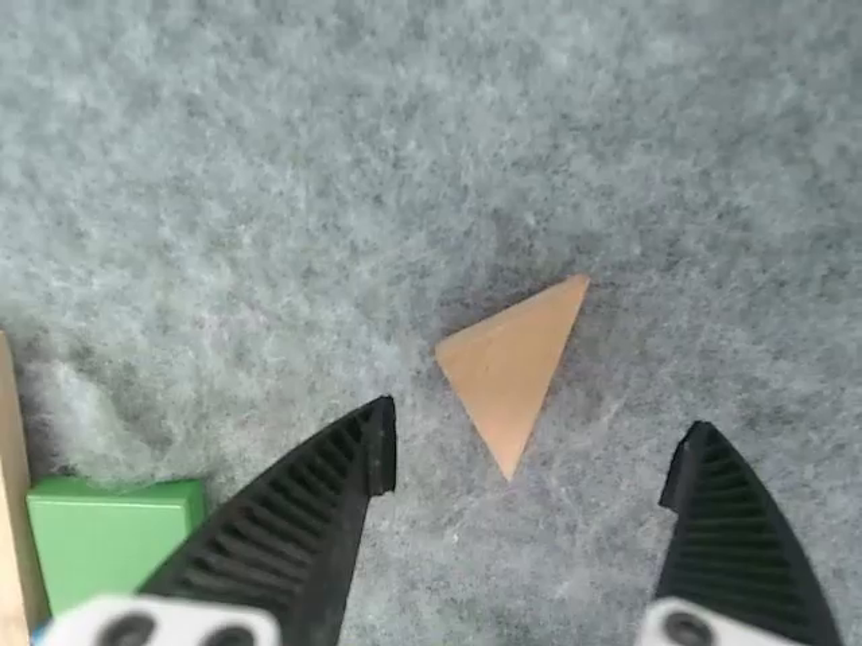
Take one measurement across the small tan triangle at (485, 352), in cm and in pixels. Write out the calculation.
Physical span ≈ 2.3 cm
Opposite edges: (446, 337), (552, 379)
Span in pixels = sqrt((552 - 446)^2 + (379 - 337)^2) = 114 px
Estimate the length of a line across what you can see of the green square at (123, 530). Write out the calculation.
Physical span ≈ 3.7 cm
Opposite edges: (37, 549), (207, 512)
Span in pixels = sqrt((207 - 37)^2 + (549 - 512)^2) = 174 px
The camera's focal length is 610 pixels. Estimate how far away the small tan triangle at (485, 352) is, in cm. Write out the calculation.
Distance = focal length * physical span / span in pixels = 610 * 2.3 / 114 = 12.3 cm
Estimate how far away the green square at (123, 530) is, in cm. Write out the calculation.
Distance = focal length * physical span / span in pixels = 610 * 3.7 / 174 = 13.0 cm
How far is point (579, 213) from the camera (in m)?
0.124
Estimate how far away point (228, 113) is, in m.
0.117
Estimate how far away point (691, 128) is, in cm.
12.0
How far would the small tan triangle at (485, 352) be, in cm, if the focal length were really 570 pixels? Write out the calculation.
Distance = focal length * physical span / span in pixels = 570 * 2.3 / 114 = 11.5 cm
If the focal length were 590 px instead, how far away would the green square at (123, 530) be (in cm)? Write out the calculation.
Distance = focal length * physical span / span in pixels = 590 * 3.7 / 174 = 12.5 cm
